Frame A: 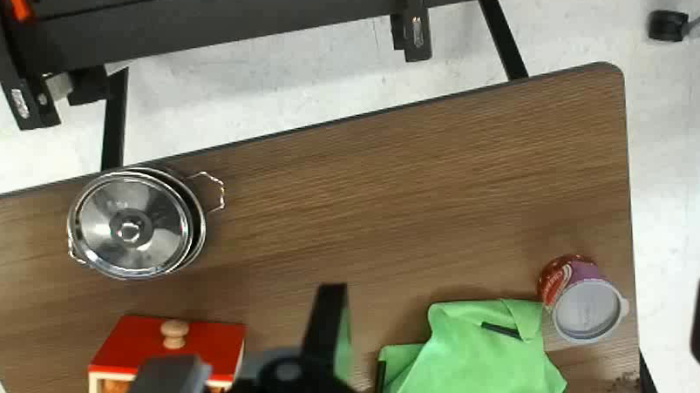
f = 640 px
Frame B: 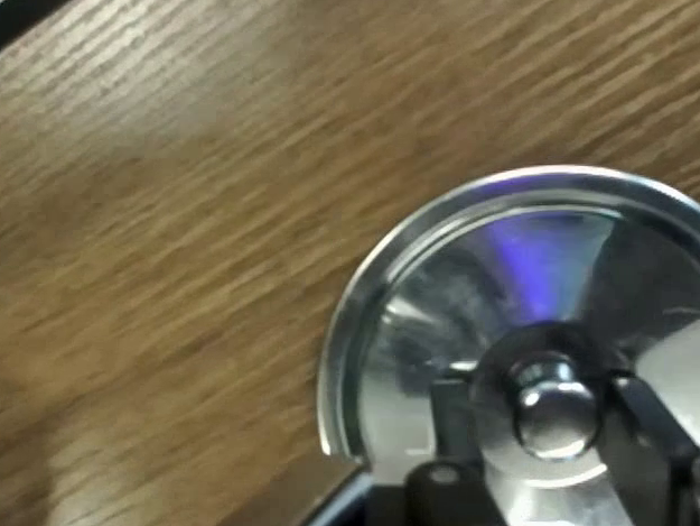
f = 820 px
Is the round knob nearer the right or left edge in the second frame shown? Right.
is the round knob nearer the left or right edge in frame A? Left.
